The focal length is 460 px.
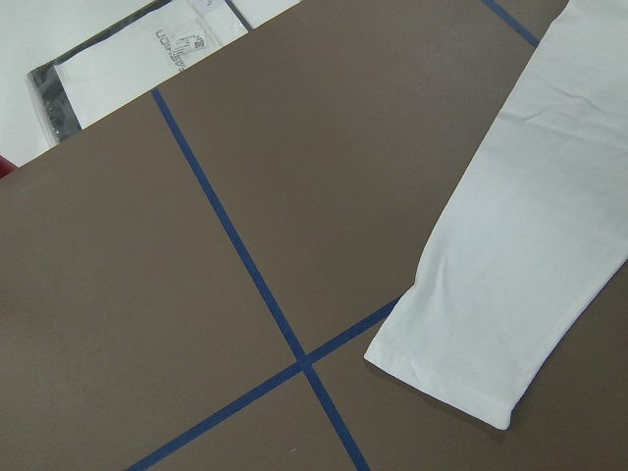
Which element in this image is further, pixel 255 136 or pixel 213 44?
pixel 213 44

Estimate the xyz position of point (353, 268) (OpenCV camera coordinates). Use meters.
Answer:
(0.039, 0.030, 0.448)

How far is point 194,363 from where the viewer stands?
1.444 ft

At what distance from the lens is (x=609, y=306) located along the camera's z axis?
39.6 centimetres

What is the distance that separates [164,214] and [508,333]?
371mm

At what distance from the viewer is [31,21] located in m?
0.836

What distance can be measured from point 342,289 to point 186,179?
0.733ft

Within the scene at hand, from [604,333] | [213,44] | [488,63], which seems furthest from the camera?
[213,44]

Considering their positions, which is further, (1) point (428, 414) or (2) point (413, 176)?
(2) point (413, 176)

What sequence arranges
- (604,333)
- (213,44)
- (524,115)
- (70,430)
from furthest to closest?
1. (213,44)
2. (524,115)
3. (70,430)
4. (604,333)

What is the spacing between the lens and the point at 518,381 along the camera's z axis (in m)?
0.386

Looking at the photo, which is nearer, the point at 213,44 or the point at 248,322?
the point at 248,322

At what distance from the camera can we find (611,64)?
0.483 metres

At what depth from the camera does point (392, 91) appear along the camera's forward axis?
0.518m

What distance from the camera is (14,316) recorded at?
49.2 cm

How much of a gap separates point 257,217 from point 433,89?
0.792 feet

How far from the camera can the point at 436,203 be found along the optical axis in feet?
1.504

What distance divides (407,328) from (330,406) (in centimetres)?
9.9

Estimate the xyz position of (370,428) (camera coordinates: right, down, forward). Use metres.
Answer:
(0.048, 0.164, 0.393)

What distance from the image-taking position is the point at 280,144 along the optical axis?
517 millimetres

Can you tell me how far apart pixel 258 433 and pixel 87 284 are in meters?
0.246

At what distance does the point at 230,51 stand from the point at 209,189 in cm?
19.8

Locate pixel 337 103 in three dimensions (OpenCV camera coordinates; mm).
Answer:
(26, -155, 524)
